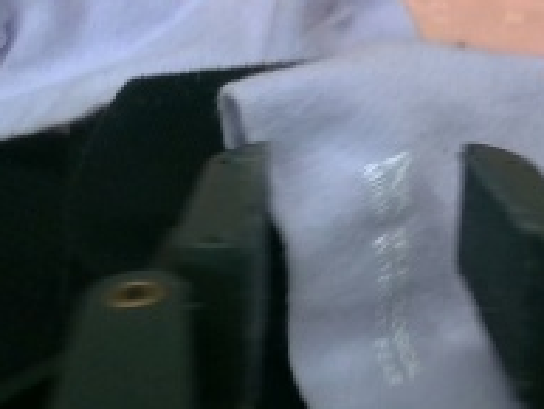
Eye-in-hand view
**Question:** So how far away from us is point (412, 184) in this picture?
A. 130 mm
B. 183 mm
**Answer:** A

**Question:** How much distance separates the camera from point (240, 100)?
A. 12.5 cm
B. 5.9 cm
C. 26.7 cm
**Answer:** A

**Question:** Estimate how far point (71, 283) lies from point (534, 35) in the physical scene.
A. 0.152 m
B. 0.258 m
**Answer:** A

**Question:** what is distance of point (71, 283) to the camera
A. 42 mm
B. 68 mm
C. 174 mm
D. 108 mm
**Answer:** C

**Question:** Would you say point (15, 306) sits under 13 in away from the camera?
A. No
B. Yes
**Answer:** B

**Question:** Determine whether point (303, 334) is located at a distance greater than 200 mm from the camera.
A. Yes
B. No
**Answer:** B

